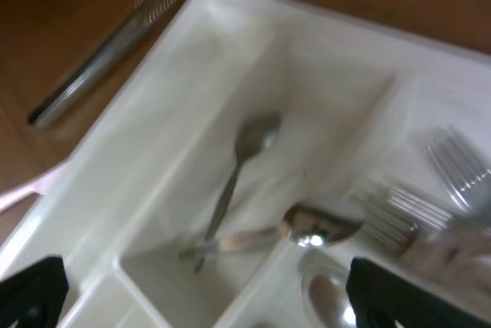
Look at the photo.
<question>Is the thin metal utensil at (459, 165) leftwards compared to the claw?</question>
<answer>No.</answer>
<question>From the fingertips, how far forward (along the gripper axis) is the thin metal utensil at (459, 165)? In centimetres, please. Number only.</question>
<answer>8.9</answer>
